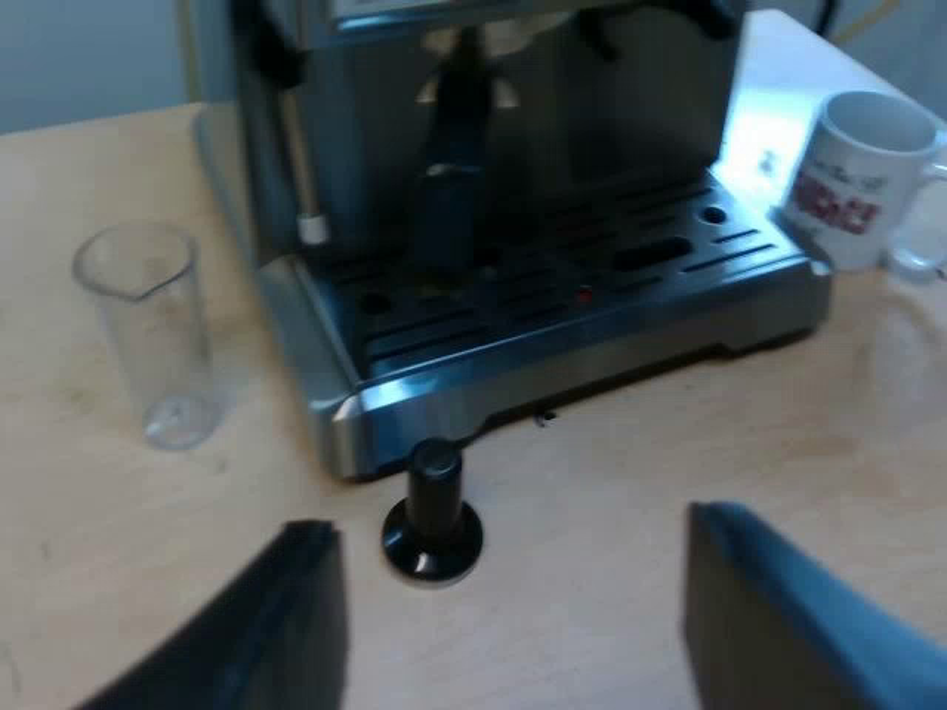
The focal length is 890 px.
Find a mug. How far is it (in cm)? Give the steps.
Position in the image: (857, 178)
Endpoints: (860, 269), (869, 92)
Apparent size = sqrt((869 - 860)^2 + (269 - 92)^2) = 177 px
True size: about 11.7 cm
Distance = focal length * true size / apparent size = 890 * 11.7 / 177 = 58.8 cm
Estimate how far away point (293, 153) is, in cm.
44.5
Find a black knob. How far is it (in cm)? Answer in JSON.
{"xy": [432, 512], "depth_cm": 40.2}
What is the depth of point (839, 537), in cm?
46.2
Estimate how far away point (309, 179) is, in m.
0.452
